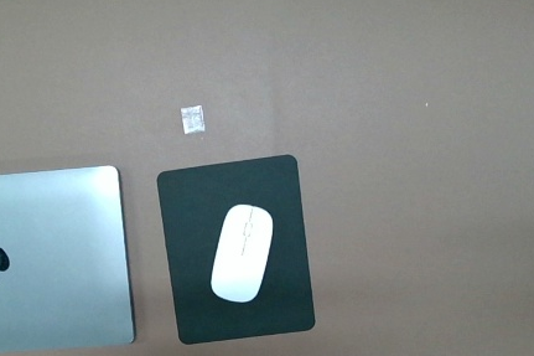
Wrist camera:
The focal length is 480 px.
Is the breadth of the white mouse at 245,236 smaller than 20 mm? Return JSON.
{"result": false}
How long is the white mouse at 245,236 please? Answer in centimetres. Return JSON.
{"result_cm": 11.3}
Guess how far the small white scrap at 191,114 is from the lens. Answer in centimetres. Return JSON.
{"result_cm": 55.5}
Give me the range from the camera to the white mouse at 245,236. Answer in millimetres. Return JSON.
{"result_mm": 564}
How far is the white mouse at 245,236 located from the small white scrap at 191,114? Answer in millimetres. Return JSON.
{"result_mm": 154}
